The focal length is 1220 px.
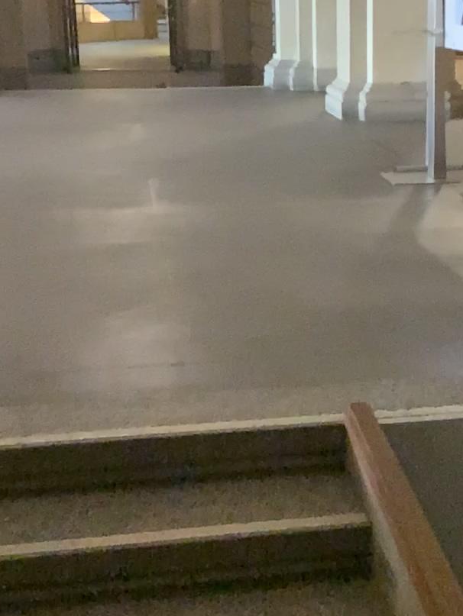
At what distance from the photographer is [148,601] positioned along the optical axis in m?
2.79

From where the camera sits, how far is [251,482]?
3075mm

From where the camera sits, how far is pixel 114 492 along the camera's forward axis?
3.03 metres

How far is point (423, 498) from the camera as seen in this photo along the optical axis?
271 centimetres

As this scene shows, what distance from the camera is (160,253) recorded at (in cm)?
493

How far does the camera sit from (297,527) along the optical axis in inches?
112

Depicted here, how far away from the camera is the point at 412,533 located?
8.24 ft

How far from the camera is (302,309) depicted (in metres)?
4.10
